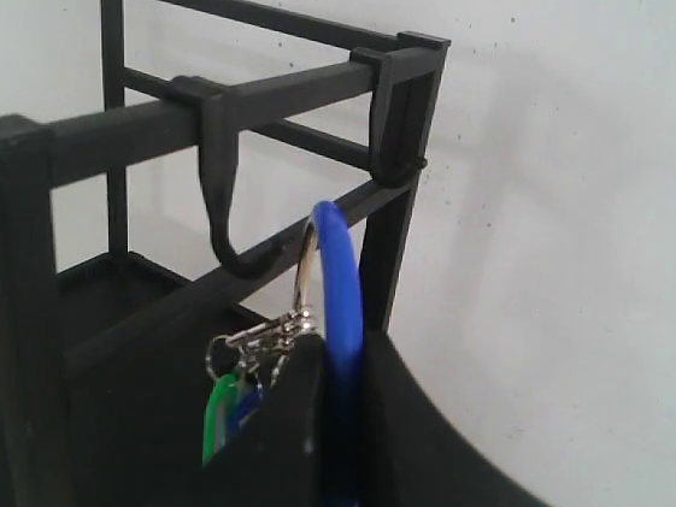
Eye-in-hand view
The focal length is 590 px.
Looking at the hook at pixel (218, 182) and point (387, 57), what sits nearer the lens is the hook at pixel (218, 182).
Measured from the camera, point (30, 437) is 0.139m away.
The camera sees point (665, 249) at a depth of 0.343m.
The z-distance from the camera to point (292, 1) is 0.402m.
